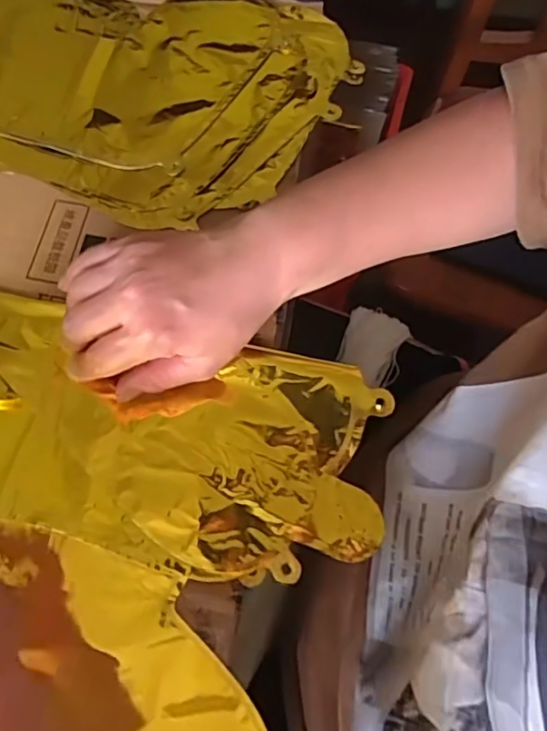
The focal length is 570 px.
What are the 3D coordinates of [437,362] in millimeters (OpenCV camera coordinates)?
(145, -12, 570)

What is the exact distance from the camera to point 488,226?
35.6cm

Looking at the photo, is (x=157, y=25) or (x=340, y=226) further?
(x=157, y=25)

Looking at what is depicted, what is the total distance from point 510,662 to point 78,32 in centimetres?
50.7

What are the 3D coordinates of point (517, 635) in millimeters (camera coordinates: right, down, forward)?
(81, 89, 239)

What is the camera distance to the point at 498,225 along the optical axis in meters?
0.36

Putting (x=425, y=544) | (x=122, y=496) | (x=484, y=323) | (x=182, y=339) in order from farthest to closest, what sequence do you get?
(x=484, y=323) > (x=425, y=544) > (x=122, y=496) > (x=182, y=339)

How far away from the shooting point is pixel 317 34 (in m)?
0.46

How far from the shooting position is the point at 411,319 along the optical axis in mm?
768

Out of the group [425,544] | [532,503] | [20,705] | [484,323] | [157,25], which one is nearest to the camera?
[20,705]

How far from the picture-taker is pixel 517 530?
0.852 feet

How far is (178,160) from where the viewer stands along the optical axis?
40.2 centimetres

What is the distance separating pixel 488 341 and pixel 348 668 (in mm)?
481

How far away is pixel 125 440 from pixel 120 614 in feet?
0.28

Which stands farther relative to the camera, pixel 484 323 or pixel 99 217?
pixel 484 323

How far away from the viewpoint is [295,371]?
360 millimetres

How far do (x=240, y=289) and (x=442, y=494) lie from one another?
178 mm

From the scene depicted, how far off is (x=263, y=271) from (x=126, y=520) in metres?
0.15

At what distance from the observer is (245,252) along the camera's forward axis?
11.96 inches

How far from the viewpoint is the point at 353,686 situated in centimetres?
38.9

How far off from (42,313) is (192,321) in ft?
0.40

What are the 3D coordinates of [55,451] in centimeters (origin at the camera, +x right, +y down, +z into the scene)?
(-12.8, 4.6, 33.0)

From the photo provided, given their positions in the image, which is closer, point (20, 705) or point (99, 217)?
point (20, 705)
